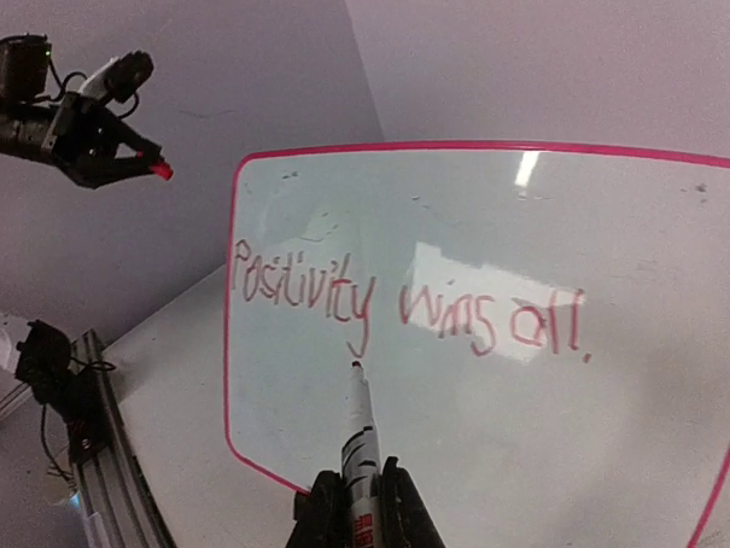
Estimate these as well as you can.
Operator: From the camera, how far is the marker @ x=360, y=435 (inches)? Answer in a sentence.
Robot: As far as I can tell, the marker @ x=360, y=435 is 4 in from the camera.
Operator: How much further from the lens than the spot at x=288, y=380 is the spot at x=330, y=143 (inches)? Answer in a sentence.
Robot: The distance from the camera to the spot at x=330, y=143 exceeds that to the spot at x=288, y=380 by 21 in.
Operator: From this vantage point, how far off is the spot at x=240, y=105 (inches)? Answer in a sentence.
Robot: Measured from the camera, the spot at x=240, y=105 is 28 in away.
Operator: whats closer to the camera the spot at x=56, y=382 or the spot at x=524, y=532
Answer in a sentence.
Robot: Looking at the spot at x=56, y=382 and the spot at x=524, y=532, the camera sits closer to the spot at x=524, y=532.
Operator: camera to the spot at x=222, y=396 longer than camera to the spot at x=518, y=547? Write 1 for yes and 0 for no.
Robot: 1
